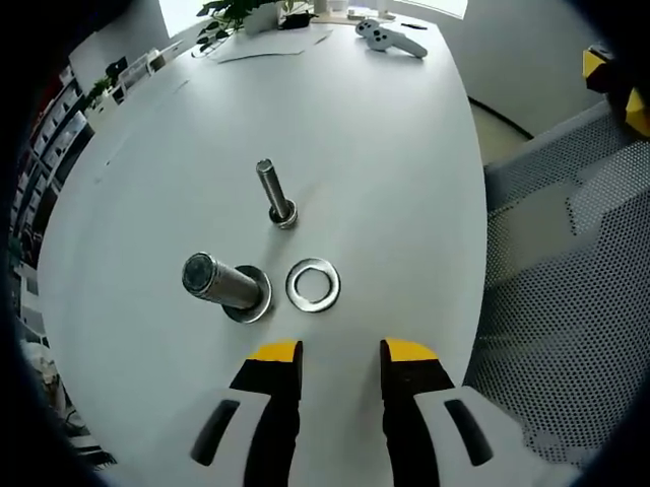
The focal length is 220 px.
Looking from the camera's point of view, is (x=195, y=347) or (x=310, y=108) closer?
(x=195, y=347)

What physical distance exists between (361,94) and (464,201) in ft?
0.601

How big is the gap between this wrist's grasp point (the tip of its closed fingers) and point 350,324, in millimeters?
14

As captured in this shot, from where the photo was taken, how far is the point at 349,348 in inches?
5.03

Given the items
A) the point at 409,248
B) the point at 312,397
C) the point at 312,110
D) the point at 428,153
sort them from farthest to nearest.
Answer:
the point at 312,110 → the point at 428,153 → the point at 409,248 → the point at 312,397

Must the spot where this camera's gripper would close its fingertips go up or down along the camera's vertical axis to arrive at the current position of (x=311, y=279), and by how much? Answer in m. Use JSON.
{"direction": "up", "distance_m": 0.029}

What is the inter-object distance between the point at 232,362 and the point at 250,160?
0.173 meters

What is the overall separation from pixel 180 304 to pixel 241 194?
106 millimetres

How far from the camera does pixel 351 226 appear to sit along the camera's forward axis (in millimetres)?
157

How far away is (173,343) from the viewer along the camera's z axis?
0.121 m

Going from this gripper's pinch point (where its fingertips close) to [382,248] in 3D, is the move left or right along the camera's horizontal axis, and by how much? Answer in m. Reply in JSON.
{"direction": "right", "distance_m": 0.034}

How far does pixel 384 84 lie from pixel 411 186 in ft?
0.628

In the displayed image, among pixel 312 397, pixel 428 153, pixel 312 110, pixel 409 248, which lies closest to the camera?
pixel 312 397

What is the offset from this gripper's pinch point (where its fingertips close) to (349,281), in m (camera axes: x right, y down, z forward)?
(0.011, -0.027, 0.019)

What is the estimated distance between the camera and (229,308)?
0.120 metres

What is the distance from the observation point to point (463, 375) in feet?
0.388

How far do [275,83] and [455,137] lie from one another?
25.7 cm

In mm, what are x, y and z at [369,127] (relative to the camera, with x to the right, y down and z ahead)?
(33, -125, 198)

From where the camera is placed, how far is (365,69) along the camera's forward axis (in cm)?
25.8

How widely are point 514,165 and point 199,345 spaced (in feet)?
1.075

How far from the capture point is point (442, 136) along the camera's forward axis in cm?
19.8

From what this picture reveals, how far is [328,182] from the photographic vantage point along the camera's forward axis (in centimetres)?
17.1

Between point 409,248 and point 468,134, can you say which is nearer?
point 409,248

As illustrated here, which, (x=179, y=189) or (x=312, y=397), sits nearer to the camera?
(x=312, y=397)

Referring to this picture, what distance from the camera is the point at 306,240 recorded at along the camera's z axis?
15.3 cm

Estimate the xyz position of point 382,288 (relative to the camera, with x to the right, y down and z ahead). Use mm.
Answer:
(30, 28, 142)

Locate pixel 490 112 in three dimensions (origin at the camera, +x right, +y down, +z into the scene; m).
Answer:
(1.595, -1.416, 1.490)
